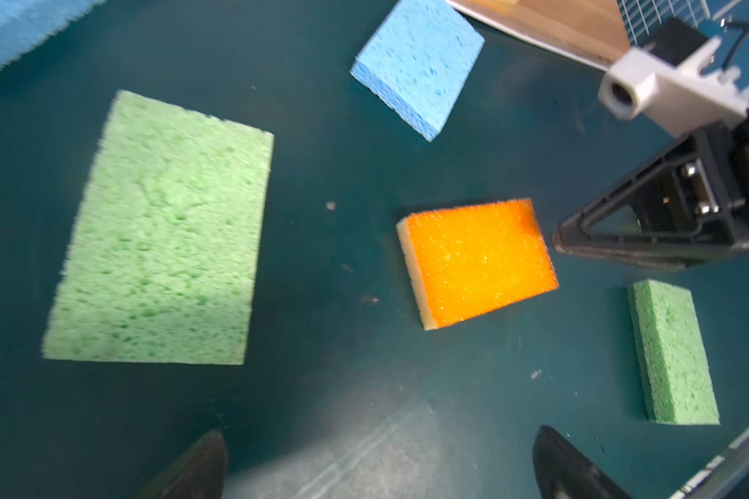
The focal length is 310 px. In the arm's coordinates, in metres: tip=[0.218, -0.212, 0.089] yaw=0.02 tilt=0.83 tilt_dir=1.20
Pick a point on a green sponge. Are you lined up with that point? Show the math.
Green sponge: pixel (155, 290)
Going straight down, the gripper lands at: (319, 405)
Offset right in the picture ≈ -0.076 m
Offset up in the picture ≈ 0.048 m
Picture right, in the arm's axes = (cos(yaw), sin(yaw)) = (cos(0.02), sin(0.02)) = (1.000, 0.020)
Picture up, in the arm's axes = (-sin(yaw), cos(yaw)) = (-0.020, 1.000)
Move = offset right * picture right + offset up * picture up = -0.076 * (1.000, 0.020) + 0.048 * (-0.020, 1.000) = (-0.077, 0.046) m
New position = tip + move = (0.218, -0.212) + (-0.077, 0.046) = (0.141, -0.166) m
Distance to move = sqrt((-0.077)^2 + 0.046^2) = 0.090 m
Lined up (within 0.02 m)? 0.090 >= 0.02, so no
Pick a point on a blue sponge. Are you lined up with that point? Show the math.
Blue sponge: pixel (414, 62)
Going straight down, the gripper lands at: (319, 405)
Offset right in the picture ≈ 0.053 m
Offset up in the picture ≈ 0.217 m
Picture right, in the arm's axes = (cos(yaw), sin(yaw)) = (cos(0.02), sin(0.02)) = (1.000, 0.020)
Picture up, in the arm's axes = (-sin(yaw), cos(yaw)) = (-0.020, 1.000)
Move = offset right * picture right + offset up * picture up = 0.053 * (1.000, 0.020) + 0.217 * (-0.020, 1.000) = (0.049, 0.218) m
New position = tip + move = (0.218, -0.212) + (0.049, 0.218) = (0.267, 0.006) m
Distance to move = sqrt(0.049^2 + 0.218^2) = 0.223 m
Lined up (within 0.02 m)? 0.223 >= 0.02, so no
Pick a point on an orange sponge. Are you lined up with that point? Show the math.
Orange sponge: pixel (475, 251)
Going straight down, the gripper lands at: (319, 405)
Offset right in the picture ≈ 0.095 m
Offset up in the picture ≈ 0.086 m
Picture right, in the arm's axes = (cos(yaw), sin(yaw)) = (cos(0.02), sin(0.02)) = (1.000, 0.020)
Picture up, in the arm's axes = (-sin(yaw), cos(yaw)) = (-0.020, 1.000)
Move = offset right * picture right + offset up * picture up = 0.095 * (1.000, 0.020) + 0.086 * (-0.020, 1.000) = (0.093, 0.088) m
New position = tip + move = (0.218, -0.212) + (0.093, 0.088) = (0.311, -0.124) m
Distance to move = sqrt(0.093^2 + 0.088^2) = 0.128 m
Lined up (within 0.02 m)? 0.128 >= 0.02, so no
